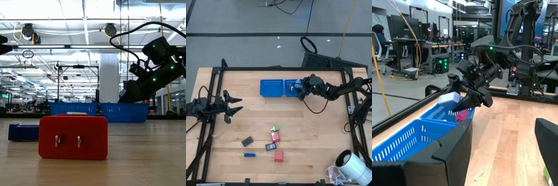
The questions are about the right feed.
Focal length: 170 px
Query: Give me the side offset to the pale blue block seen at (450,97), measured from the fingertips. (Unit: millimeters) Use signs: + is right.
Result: -116
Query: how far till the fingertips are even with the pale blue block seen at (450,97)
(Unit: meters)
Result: 0.342
